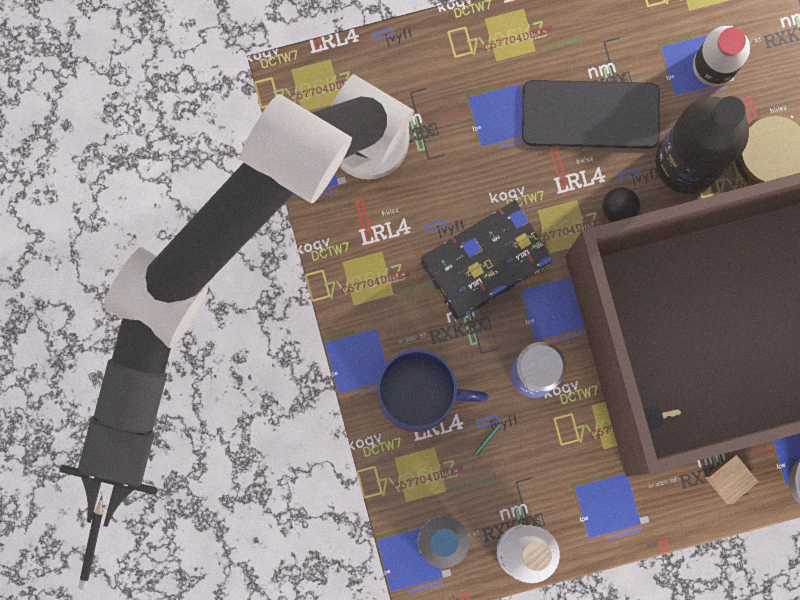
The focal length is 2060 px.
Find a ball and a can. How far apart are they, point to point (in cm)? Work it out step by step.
Ball: at (620, 204), depth ≈ 231.7 cm
Can: at (538, 369), depth ≈ 220.7 cm
Offset across the image ≈ 20.7 cm
Depth offset = 231.7 − 220.7 = 11.0 cm
Straight-line distance = √(offset across the image² + depth offset²) = √(20.7² + 11.0²) = 23.4 cm
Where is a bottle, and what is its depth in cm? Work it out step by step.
Pixel: (443, 542)
Edges: (443, 516), (443, 567)
Size in pixels = 567 − 516 = 51 px
Real size ≈ 5.5 cm
Depth = focal length × real size ÷ size in pixels = 2060 × 5.5 ÷ 51 = 222.2 cm
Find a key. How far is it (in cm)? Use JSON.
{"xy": [657, 416], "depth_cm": 233.0}
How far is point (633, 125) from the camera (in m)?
2.362
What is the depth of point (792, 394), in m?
2.336
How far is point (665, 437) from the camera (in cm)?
233.1
